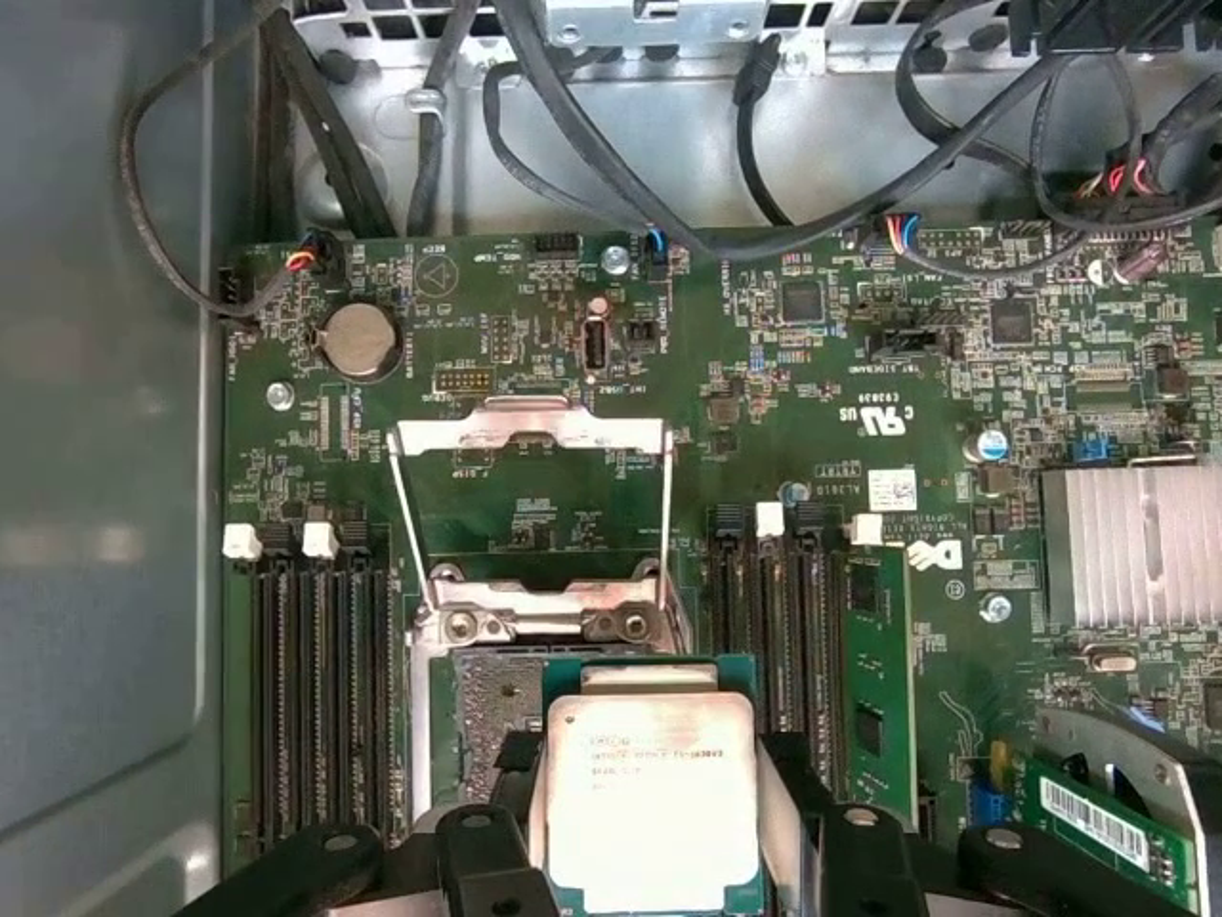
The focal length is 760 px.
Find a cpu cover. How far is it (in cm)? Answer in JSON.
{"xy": [529, 426], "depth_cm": 20.9}
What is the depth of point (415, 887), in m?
0.101
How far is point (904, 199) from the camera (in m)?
0.202
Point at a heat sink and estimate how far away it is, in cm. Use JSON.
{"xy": [1137, 545], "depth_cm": 19.4}
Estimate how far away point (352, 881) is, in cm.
9.8
